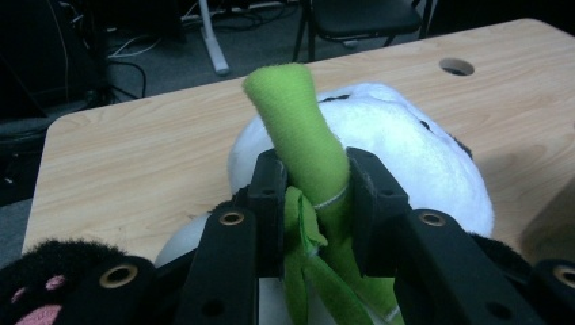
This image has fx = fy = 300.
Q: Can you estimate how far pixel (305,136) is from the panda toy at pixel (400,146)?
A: roughly 4.0 cm
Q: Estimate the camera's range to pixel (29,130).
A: roughly 113.7 cm
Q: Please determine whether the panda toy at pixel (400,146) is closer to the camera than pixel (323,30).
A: yep
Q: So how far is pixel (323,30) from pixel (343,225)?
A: roughly 95.7 cm
